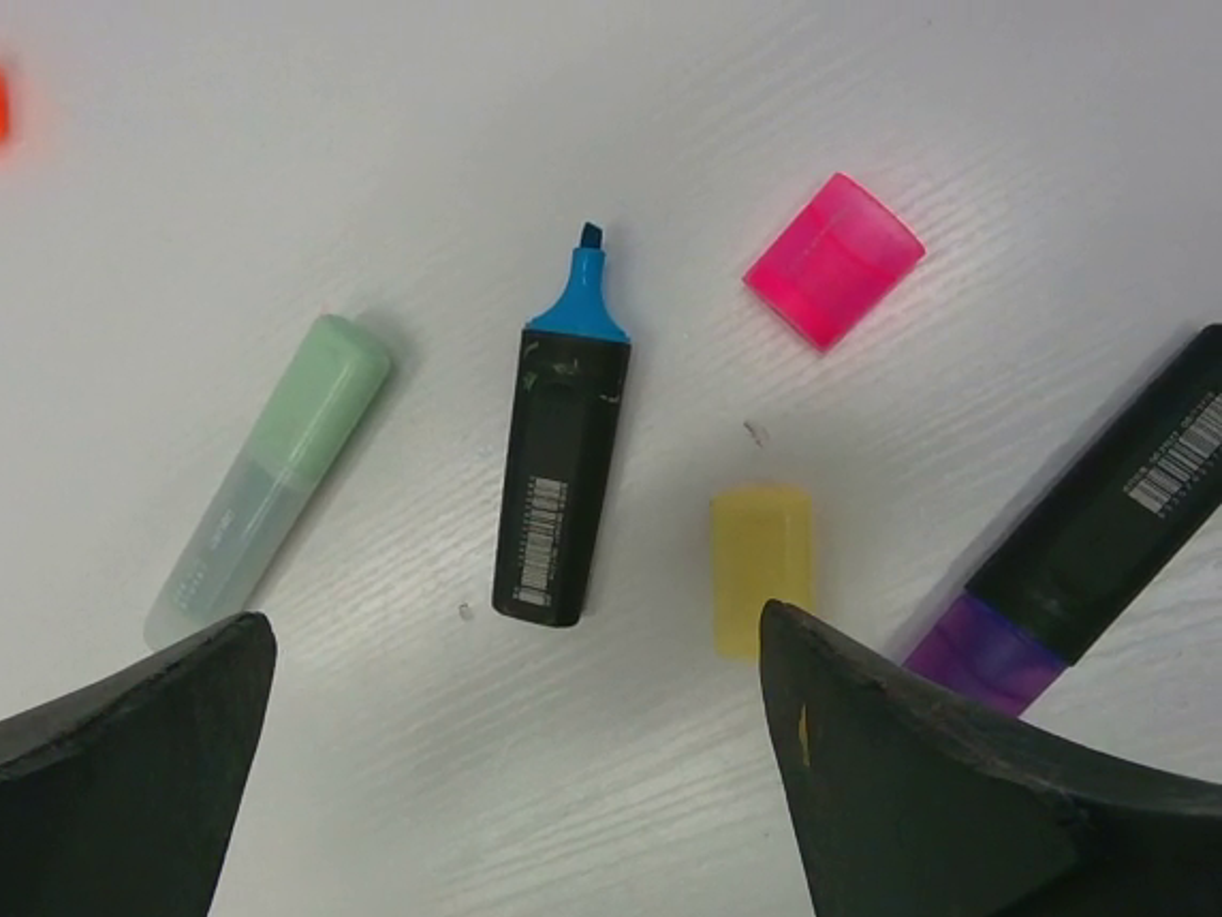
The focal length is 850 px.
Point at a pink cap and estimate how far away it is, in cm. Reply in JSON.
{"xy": [844, 251], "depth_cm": 18.5}
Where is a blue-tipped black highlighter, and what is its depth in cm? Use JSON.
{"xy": [573, 347], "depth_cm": 20.2}
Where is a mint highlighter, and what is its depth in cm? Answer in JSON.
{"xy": [327, 390], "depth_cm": 22.1}
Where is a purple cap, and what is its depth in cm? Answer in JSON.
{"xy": [973, 653], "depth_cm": 18.4}
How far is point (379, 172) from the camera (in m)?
0.228
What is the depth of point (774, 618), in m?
0.140
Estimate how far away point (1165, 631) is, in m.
0.185
